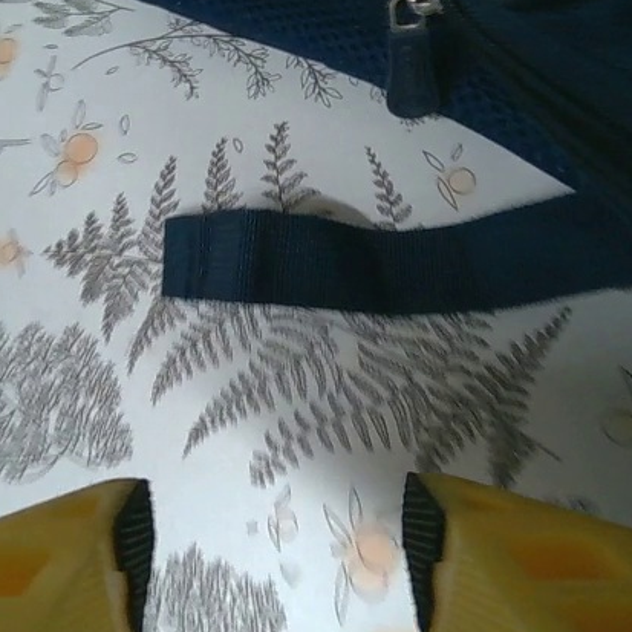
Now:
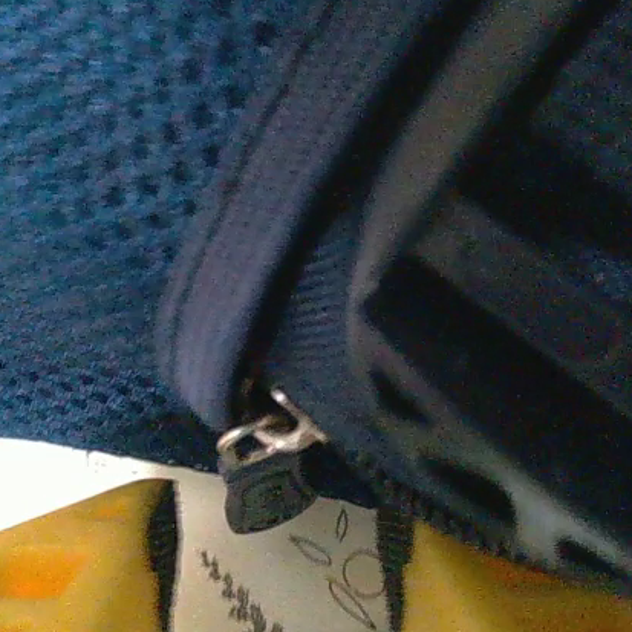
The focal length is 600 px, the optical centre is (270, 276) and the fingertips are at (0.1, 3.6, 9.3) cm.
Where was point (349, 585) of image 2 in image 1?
[450, 184]
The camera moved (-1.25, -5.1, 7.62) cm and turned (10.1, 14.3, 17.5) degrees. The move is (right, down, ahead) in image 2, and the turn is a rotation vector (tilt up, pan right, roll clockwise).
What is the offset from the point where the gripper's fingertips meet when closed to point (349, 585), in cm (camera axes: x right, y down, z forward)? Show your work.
In image 1: (450, 184)
Lens distortion: small
Corrected for the turn = (450, 184) rotated by (-10.1, -14.3, -17.5) degrees = (277, 266)
Disparity in y = 266 - 585 = -319 px
Pixels from centre = 266 - 276 = -10 px
Depth = (focal length * move down - pixels from centre * move ahead) / disparity = (600 * (-5.1) - (-10) * 7.62) / (-319) = (-3060 - (-76.2)) / (-319) = -2983.8 / (-319) = 9.4 cm
Right of the camera = (x - centre x) * depth / focal length = (349 - 270) * 9.4 / 600 = 1.2 cm
Down from the camera = (y - centre y) * depth / focal length = (585 - 276) * 9.4 / 600 = 4.8 cm
Offset = (right, down, depth) - fingertips = (1.2, 4.8, 9.4) - (0.1, 3.6, 9.3) = (1.1, 1.2, 0.1) cm
Between the fingers? maybe
